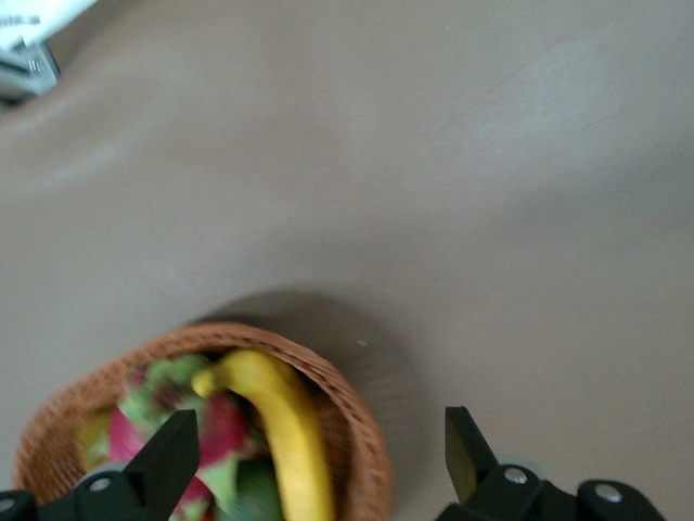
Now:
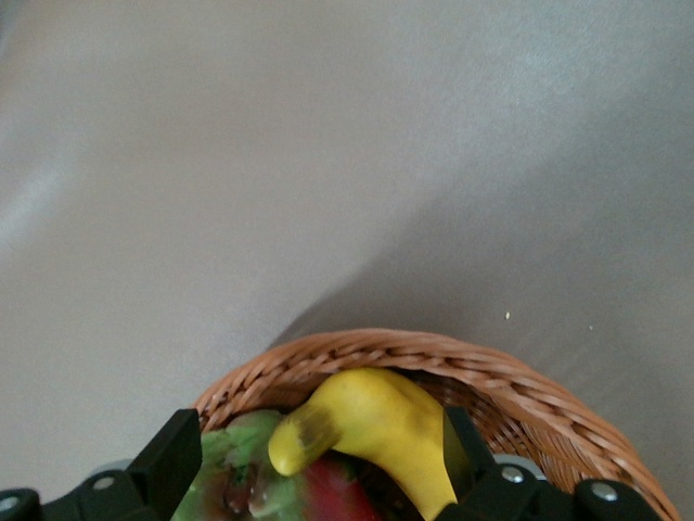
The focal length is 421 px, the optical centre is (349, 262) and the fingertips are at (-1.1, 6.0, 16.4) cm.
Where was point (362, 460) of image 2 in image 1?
[245, 398]
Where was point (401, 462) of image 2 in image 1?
[265, 406]
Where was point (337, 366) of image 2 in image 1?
[247, 346]
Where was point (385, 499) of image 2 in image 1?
[252, 421]
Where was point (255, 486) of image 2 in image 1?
[183, 396]
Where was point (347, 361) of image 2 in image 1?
[253, 346]
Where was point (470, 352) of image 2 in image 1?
[319, 364]
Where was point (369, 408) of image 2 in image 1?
[255, 375]
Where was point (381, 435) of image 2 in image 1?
[257, 390]
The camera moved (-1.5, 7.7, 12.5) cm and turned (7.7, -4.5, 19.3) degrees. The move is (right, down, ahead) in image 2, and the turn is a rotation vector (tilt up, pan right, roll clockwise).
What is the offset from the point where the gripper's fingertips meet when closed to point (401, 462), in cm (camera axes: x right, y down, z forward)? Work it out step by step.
Same point in image 1: (265, 406)
Lens distortion: small
With the camera's turn undone = (265, 406) rotated by (-7.7, 4.5, -19.3) degrees = (359, 486)
Disparity in x = 359 − 401 = -42 px
Pixels from centre = 359 − 349 = 10 px
Depth = (focal length × move right − pixels from centre × move ahead) / disparity = (421 × (-1.5) − 10 × 12.5) / (-42) = (-631.5 − 125) / (-42) = -756.5 / (-42) = 18.0 cm
Right of the camera = (x − centre x) × depth / focal length = (401 − 349) × 18.0 / 421 = 2.2 cm
Down from the camera = (y − centre y) × depth / focal length = (462 − 262) × 18.0 / 421 = 8.6 cm
From the fingertips = (right, down, depth) − fingertips = (2.2, 8.6, 18.0) − (-1.1, 6.0, 16.4) = (3.3, 2.6, 1.6) cm
Between the fingers? no
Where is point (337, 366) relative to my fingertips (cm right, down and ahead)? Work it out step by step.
Same point in image 1: (247, 346)
Lens distortion: small
With the camera's turn undone = (247, 346) rotated by (-7.7, 4.5, -19.3) degrees = (321, 429)
Disparity in y = 429 − 366 = 63 px
Pixels from centre = 429 − 262 = 167 px
Depth = (focal length × move down − pixels from centre × move ahead) / disparity = (421 × 7.7 − 167 × 12.5) / 63 = (3241.7 − 2087.5) / 63 = 1154.2 / 63 = 18.3 cm
Right of the camera = (x − centre x) × depth / focal length = (337 − 349) × 18.3 / 421 = -0.5 cm
Down from the camera = (y − centre y) × depth / focal length = (366 − 262) × 18.3 / 421 = 4.5 cm
From the fingertips = (right, down, depth) − fingertips = (-0.5, 4.5, 18.3) − (-1.1, 6.0, 16.4) = (0.6, -1.5, 1.9) cm
Between the fingers? no
